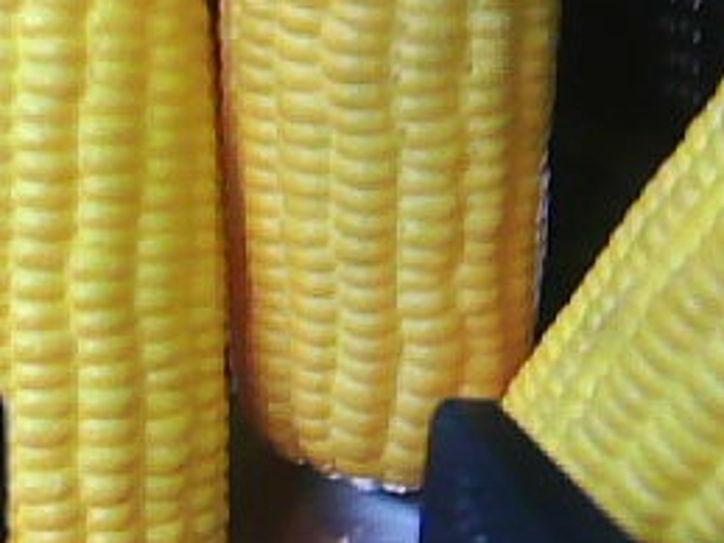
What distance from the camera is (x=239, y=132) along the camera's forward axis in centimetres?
20.5

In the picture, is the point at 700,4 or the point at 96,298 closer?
the point at 96,298

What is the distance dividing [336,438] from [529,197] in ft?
0.158

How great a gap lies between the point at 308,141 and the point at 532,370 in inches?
1.79

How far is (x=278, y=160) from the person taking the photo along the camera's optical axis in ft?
0.664

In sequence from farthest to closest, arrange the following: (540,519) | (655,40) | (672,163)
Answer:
(655,40) → (672,163) → (540,519)

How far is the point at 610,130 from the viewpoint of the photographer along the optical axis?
237 mm

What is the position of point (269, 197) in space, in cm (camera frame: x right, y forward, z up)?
(-1.3, 20.5, 1.1)

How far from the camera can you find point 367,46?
0.188 m

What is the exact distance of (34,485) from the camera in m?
0.196

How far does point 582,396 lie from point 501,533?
9.3cm

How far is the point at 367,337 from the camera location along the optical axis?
20.9 centimetres

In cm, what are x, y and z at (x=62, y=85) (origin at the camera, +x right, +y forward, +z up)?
(-4.2, 18.9, 2.6)

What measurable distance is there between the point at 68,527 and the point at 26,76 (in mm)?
64

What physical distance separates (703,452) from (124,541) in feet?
0.266

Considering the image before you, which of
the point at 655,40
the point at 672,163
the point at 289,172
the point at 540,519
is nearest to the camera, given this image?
the point at 540,519

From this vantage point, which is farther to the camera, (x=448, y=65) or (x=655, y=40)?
(x=655, y=40)

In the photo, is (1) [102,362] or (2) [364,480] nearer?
(1) [102,362]

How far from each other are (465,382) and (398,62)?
0.052 meters

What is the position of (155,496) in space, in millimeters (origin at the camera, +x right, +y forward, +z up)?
(-30, 203, -33)

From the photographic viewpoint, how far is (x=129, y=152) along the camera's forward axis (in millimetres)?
193

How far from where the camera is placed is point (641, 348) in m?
0.177

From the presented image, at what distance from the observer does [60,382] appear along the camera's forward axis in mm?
195
